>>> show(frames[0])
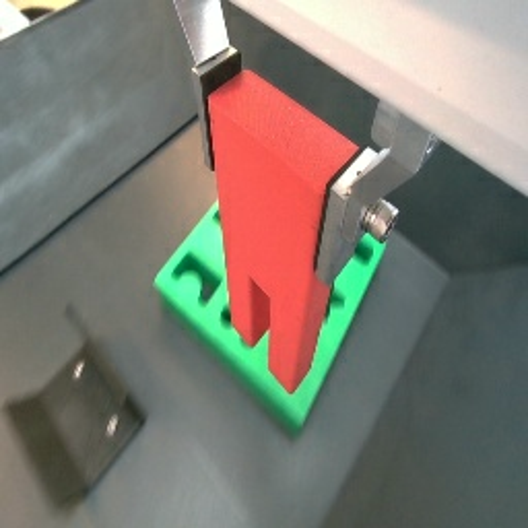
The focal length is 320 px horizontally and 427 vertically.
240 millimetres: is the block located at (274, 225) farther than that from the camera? nope
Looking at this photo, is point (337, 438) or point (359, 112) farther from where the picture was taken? point (359, 112)
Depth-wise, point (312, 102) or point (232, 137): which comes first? point (232, 137)
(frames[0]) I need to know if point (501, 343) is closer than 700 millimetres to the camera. yep
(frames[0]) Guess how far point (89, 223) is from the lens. 522 millimetres
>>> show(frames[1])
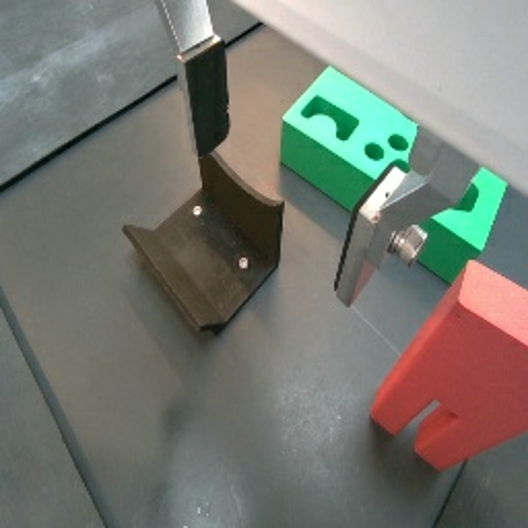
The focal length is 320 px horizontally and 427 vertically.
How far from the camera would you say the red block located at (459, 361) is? 175 millimetres
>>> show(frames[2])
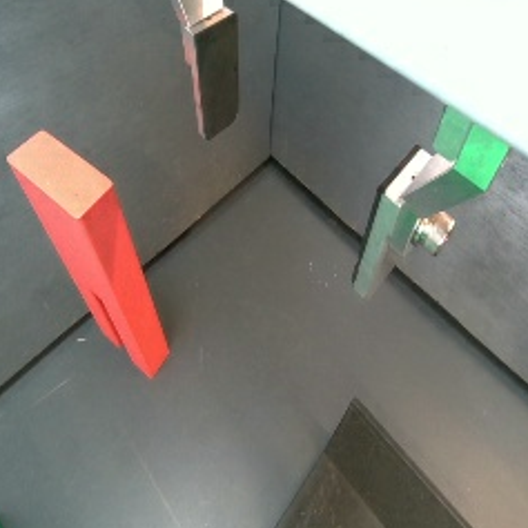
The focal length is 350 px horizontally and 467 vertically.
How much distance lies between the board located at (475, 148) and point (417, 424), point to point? 237 millimetres
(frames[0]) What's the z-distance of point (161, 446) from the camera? 383 millimetres
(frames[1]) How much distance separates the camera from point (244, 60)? 510 millimetres
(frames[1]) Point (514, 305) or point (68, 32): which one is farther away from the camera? point (68, 32)
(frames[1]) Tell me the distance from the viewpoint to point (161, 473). 257 millimetres
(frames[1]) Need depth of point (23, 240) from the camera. 357 millimetres
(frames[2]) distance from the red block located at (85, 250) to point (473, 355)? 312 millimetres
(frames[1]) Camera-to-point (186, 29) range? 134 millimetres
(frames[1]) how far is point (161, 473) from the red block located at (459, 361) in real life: 222 millimetres
